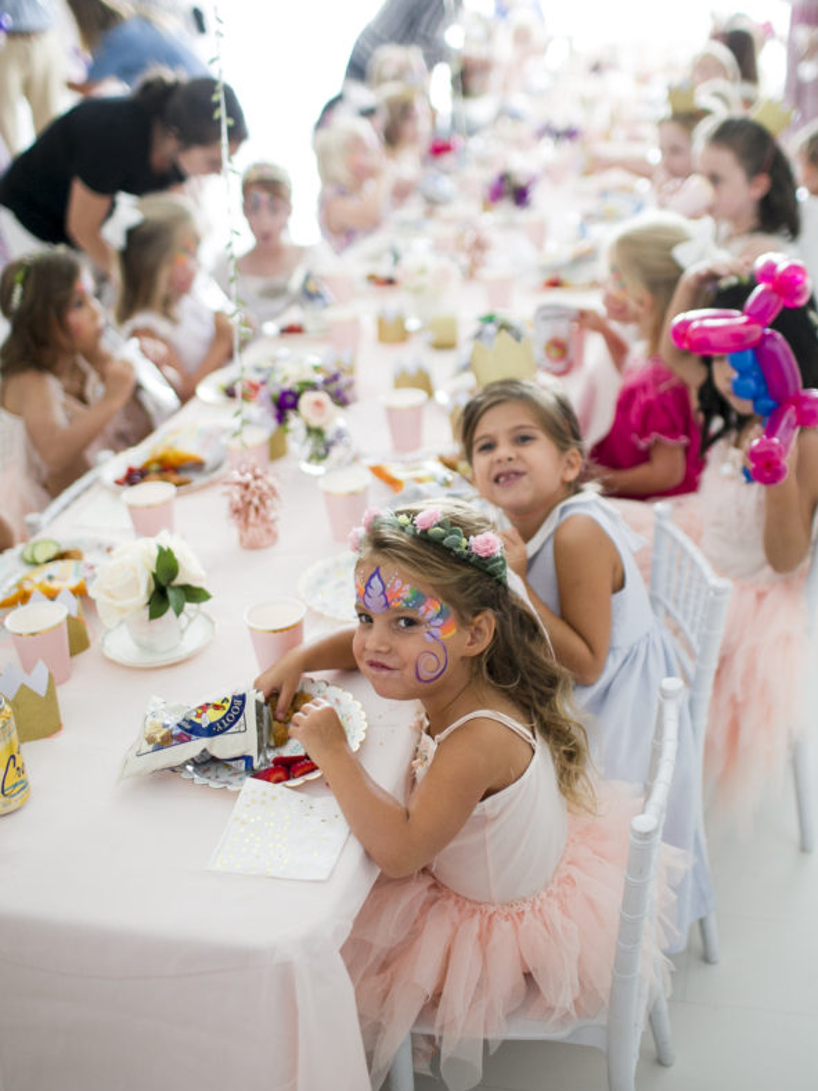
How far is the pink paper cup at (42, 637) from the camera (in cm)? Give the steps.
Opposite edges: (57, 601), (57, 685)
Physical size ≈ 11.8 cm
Apparent size = 685 - 601 = 84 px
Focal length ≈ 1090 px
Depth = focal length · physical size / apparent size = 1090 · 11.8 / 84 = 153.1 cm
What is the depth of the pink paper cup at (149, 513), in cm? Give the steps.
Opposite edges: (149, 481), (149, 537)
Physical size ≈ 9.8 cm
Apparent size = 537 - 481 = 56 px
Depth = focal length · physical size / apparent size = 1090 · 9.8 / 56 = 190.8 cm
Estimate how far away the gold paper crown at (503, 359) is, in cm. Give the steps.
Opposite edges: (470, 364), (535, 364)
Physical size ≈ 14.2 cm
Apparent size = 535 - 470 = 65 px
Depth = focal length · physical size / apparent size = 1090 · 14.2 / 65 = 238.1 cm
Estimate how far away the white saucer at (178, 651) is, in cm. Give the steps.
Opposite edges: (102, 652), (213, 635)
Physical size ≈ 16.6 cm
Apparent size = √((213 - 102)² + (652 - 635)²) = 112 px
Depth = focal length · physical size / apparent size = 1090 · 16.6 / 112 = 161.6 cm
